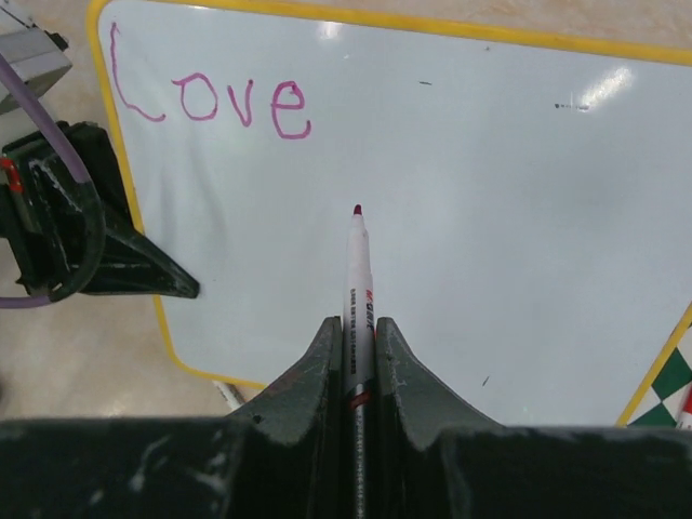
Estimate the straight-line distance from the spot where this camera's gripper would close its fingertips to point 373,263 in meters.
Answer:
0.143

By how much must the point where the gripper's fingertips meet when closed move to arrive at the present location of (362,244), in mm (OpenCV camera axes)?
(0, -27, 24)

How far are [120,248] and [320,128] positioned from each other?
0.158 meters

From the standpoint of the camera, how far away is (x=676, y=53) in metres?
0.195

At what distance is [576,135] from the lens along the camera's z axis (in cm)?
22.2

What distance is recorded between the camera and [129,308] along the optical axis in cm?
42.4

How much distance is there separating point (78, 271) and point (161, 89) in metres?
0.111

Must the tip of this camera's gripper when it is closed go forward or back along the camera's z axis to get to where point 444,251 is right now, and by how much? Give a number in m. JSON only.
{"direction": "forward", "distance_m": 0.125}

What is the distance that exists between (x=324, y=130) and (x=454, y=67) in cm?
7.4

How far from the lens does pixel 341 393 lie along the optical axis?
84 mm

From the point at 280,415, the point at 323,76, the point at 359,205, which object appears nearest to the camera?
the point at 280,415

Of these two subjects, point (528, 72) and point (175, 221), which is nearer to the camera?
point (528, 72)

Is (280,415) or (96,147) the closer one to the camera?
(280,415)

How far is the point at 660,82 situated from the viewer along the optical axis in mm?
202

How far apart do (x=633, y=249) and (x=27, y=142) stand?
1.161ft

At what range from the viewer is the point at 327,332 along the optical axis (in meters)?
0.119

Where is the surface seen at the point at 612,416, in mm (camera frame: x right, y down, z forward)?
(188, 111, 315)

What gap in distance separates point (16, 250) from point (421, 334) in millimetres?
260

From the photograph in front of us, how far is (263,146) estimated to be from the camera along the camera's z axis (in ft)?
0.874

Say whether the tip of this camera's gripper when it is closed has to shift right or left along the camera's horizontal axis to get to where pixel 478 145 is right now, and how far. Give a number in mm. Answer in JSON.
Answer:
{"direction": "right", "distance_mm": 62}

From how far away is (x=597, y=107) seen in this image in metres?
0.213

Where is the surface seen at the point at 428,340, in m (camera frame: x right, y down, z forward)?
(0.056, 0.054, 0.312)

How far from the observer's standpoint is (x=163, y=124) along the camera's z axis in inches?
10.77

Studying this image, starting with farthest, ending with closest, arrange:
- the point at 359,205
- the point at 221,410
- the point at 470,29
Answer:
1. the point at 221,410
2. the point at 359,205
3. the point at 470,29

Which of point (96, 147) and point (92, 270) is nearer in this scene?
point (92, 270)

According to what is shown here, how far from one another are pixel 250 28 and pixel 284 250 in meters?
0.128

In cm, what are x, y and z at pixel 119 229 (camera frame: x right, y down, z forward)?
(-14.4, -1.9, 30.7)
